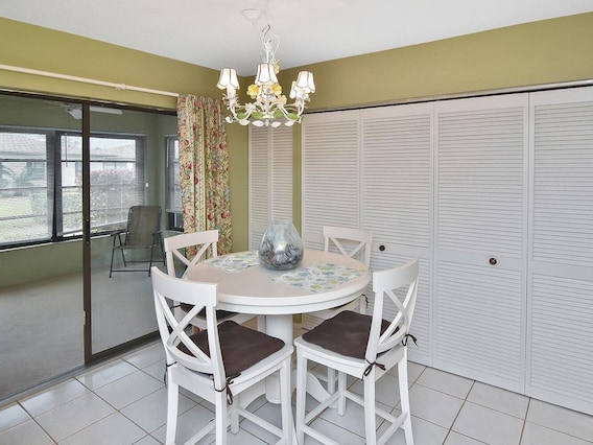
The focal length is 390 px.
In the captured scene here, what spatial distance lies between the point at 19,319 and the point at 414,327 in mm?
3565

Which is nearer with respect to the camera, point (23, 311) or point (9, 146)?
point (9, 146)

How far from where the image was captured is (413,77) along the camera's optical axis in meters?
2.89

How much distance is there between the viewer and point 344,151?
3278mm

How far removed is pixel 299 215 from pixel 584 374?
2.40 metres

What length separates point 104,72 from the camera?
9.41 feet

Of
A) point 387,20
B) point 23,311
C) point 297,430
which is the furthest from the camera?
point 23,311

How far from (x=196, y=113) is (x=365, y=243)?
5.94 ft

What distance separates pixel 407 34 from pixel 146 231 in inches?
101

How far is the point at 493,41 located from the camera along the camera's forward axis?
255 centimetres

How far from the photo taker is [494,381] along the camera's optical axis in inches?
104

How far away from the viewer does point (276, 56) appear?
3.20 meters

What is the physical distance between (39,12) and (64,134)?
2.93 feet

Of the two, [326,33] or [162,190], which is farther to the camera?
[162,190]

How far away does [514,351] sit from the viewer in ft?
8.43

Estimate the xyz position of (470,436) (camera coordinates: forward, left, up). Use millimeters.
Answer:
(2145, -971, -1191)

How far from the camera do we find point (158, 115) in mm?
3315

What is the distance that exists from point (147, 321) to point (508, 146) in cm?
317

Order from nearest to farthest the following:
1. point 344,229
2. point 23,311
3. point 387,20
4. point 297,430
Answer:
point 297,430 → point 387,20 → point 344,229 → point 23,311

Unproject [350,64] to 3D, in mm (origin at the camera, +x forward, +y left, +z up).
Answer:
(3210, -446, 1307)

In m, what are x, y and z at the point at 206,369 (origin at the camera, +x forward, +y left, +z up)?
(1.74, 0.40, -0.65)

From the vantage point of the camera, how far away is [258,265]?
8.44 ft

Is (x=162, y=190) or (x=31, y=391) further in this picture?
(x=162, y=190)
